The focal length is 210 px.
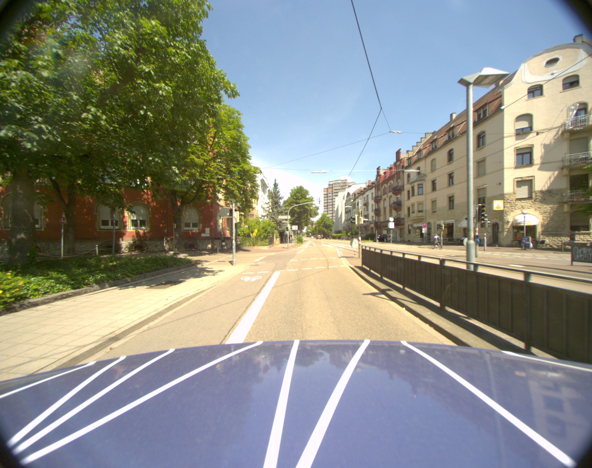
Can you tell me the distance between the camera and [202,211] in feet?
73.0

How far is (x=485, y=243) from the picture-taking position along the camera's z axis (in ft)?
81.5

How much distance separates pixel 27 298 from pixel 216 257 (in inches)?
489

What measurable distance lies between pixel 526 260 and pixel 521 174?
12987 millimetres

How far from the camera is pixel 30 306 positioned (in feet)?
14.3

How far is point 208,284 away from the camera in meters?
7.66

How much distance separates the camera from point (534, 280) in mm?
8063

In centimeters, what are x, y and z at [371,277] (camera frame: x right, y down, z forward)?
(290, 164, 817)

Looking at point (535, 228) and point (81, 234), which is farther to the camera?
point (535, 228)

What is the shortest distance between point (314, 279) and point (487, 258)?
16.0 metres

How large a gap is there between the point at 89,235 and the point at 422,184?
45005 millimetres

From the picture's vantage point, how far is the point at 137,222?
19.6 m

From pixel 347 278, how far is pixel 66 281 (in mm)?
9230

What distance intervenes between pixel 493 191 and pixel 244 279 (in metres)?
30.0

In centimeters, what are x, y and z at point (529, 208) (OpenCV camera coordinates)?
(2431, -286, 2171)

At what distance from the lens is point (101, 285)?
5963 millimetres

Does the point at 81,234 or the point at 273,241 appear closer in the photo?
the point at 81,234

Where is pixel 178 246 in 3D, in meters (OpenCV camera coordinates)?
(-10.53, 0.88, 18.35)

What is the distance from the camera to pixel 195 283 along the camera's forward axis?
25.5 feet

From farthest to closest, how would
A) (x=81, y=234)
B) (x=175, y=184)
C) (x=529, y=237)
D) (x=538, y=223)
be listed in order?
1. (x=529, y=237)
2. (x=538, y=223)
3. (x=81, y=234)
4. (x=175, y=184)

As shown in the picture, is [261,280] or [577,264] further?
[577,264]

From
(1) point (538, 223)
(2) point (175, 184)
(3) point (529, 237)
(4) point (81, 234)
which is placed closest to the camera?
(2) point (175, 184)

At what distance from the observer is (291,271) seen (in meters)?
10.5
